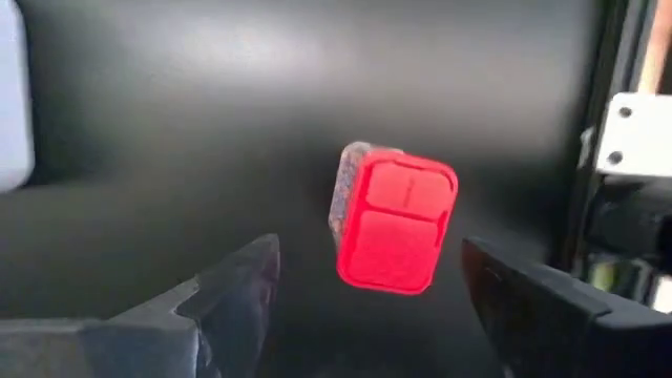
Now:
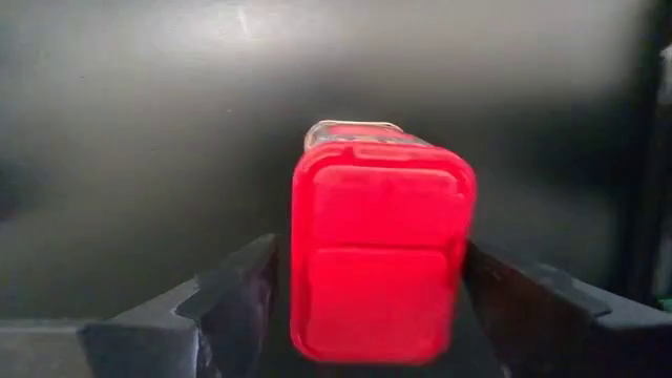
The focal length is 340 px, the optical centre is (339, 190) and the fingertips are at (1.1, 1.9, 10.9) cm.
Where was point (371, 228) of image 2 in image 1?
[398, 205]
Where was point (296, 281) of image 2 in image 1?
[348, 231]
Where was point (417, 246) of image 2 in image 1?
[423, 219]
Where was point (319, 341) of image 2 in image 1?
[357, 270]
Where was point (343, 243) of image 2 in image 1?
[382, 212]
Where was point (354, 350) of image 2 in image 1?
[376, 281]
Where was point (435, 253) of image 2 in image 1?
[432, 223]
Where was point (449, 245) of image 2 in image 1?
[441, 219]
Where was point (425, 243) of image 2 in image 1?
[428, 215]
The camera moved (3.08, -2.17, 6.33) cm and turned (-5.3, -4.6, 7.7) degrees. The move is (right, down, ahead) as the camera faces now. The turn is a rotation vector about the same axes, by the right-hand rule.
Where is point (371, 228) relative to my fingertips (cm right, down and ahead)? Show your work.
Same point in image 1: (398, 205)
Lens distortion: small
Without the rotation = (398, 205) rotated by (5.3, 4.6, -7.7) degrees = (426, 164)
Parallax in y = 164 - 228 = -64 px
Pixels from centre = 164 - 190 = -26 px
Depth = (focal length × move down - pixels from centre × move ahead) / parallax = (340 × (-2.17) - (-26) × 6.33) / (-64) = (-737.8 - (-164.58)) / (-64) = -573.22 / (-64) = 9.0 cm
Right of the camera = (x - centre x) × depth / focal length = (371 - 339) × 9.0 / 340 = 0.8 cm
Down from the camera = (y - centre y) × depth / focal length = (228 - 190) × 9.0 / 340 = 1.0 cm
From the fingertips = (right, down, depth) - fingertips = (0.8, 1.0, 9.0) - (1.1, 1.9, 10.9) = (-0.3, -0.9, -1.9) cm
Between the fingers? maybe
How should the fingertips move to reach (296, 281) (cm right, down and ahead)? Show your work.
Same point in image 1: (348, 231)
Lens distortion: small
Without the rotation = (348, 231) rotated by (5.3, 4.6, -7.7) degrees = (379, 196)
Parallax in y = 196 - 281 = -85 px
Pixels from centre = 196 - 190 = 6 px
Depth = (focal length × move down - pixels from centre × move ahead) / parallax = (340 × (-2.17) - 6 × 6.33) / (-85) = (-737.8 - 37.98) / (-85) = -775.78 / (-85) = 9.1 cm
Right of the camera = (x - centre x) × depth / focal length = (296 - 339) × 9.1 / 340 = -1.2 cm
Down from the camera = (y - centre y) × depth / focal length = (281 - 190) × 9.1 / 340 = 2.4 cm
From the fingertips = (right, down, depth) - fingertips = (-1.2, 2.4, 9.1) - (1.1, 1.9, 10.9) = (-2.3, 0.5, -1.8) cm
Between the fingers? maybe
